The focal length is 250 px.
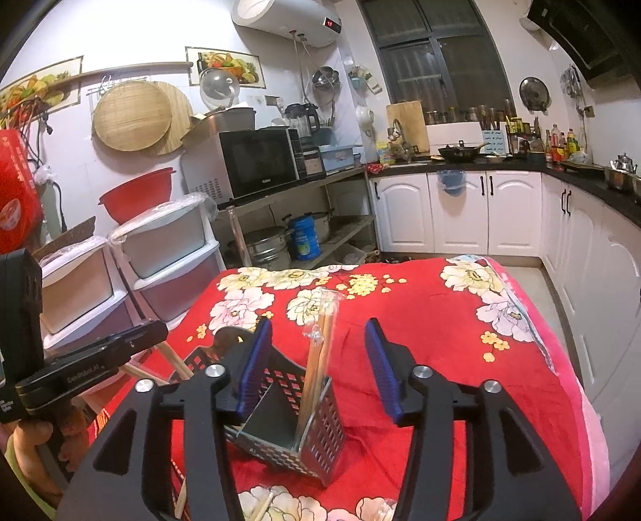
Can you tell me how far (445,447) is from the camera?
4.4 cm

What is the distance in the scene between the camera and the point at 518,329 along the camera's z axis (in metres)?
0.282

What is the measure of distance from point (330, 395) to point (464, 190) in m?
1.578

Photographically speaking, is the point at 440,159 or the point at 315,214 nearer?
the point at 315,214

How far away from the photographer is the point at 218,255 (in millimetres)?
830

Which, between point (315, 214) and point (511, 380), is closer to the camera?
point (511, 380)

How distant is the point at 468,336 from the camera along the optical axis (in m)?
0.316

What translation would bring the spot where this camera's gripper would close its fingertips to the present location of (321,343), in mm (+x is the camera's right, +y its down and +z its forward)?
(2, 25, 53)

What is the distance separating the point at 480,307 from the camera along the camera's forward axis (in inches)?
14.28

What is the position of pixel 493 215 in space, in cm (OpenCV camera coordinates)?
(113.7, -31.4, 128.2)

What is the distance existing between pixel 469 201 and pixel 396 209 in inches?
20.83

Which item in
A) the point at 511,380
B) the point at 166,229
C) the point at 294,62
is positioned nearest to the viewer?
the point at 511,380

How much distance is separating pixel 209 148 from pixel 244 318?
651 millimetres

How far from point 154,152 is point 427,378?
3.829 feet

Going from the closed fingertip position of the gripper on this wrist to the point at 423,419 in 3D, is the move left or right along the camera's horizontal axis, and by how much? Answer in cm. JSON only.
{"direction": "right", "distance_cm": 2.9}

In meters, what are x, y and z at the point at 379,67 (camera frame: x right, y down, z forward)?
(0.548, -1.747, 1.635)

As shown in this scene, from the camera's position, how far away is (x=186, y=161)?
88.8 cm

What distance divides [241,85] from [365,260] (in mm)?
1348

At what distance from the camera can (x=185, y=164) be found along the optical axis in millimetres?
901

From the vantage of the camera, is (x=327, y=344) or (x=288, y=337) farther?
(x=288, y=337)

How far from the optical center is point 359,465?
7.64 inches

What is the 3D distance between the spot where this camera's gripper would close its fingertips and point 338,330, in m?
0.291

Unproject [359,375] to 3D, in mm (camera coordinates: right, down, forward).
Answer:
(56, 154, 309)

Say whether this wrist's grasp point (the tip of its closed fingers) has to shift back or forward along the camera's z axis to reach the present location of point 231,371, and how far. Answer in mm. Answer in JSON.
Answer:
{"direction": "back", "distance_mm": 49}

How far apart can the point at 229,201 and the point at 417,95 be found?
2009 millimetres

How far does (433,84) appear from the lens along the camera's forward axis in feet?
5.228

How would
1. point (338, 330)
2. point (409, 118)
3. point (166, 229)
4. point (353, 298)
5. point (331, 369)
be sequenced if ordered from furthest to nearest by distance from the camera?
point (409, 118) → point (166, 229) → point (353, 298) → point (338, 330) → point (331, 369)
